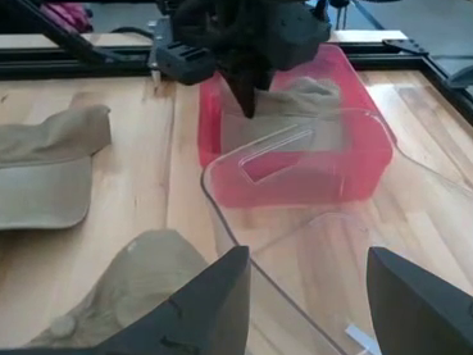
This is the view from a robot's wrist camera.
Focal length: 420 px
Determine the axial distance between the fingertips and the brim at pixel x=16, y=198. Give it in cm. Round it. 23 centimeters
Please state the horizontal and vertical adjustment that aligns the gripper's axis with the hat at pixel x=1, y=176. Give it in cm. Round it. left: 25 centimeters / down: 5 centimeters
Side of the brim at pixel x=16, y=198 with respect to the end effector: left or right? left
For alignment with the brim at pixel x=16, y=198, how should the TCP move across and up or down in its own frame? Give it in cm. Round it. left: 23 centimeters / down: 7 centimeters
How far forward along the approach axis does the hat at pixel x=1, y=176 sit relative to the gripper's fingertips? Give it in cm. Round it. 24 centimeters
